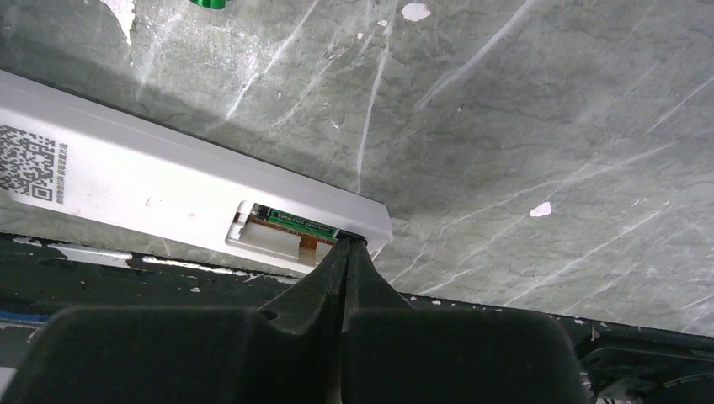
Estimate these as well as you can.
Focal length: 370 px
real distance the green-gold battery located at (295, 224) to pixel (181, 156) ... 0.047 meters
real distance pixel (123, 78) to pixel (56, 277) ... 0.122 meters
real distance pixel (476, 277) to pixel (168, 23) ... 0.176 meters
real distance pixel (639, 366) to pixel (343, 253) ... 0.262 meters
proximity winner pixel (56, 277) vs pixel (343, 253) ... pixel (343, 253)
measured depth of the green-gold battery located at (295, 224) ... 0.142 meters
measured depth of pixel (639, 366) ... 0.256 meters
camera-to-pixel (476, 277) distance ... 0.196 meters
